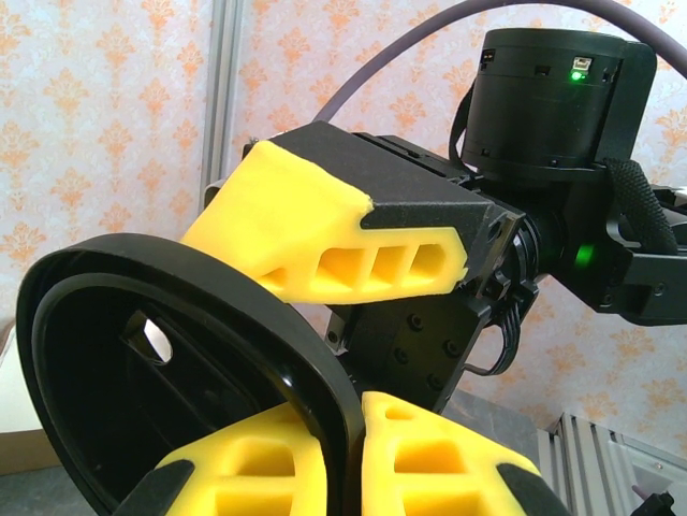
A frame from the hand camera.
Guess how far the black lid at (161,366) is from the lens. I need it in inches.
About 4.3 inches
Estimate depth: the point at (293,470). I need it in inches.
About 2.5 inches
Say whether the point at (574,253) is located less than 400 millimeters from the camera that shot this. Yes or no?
Yes
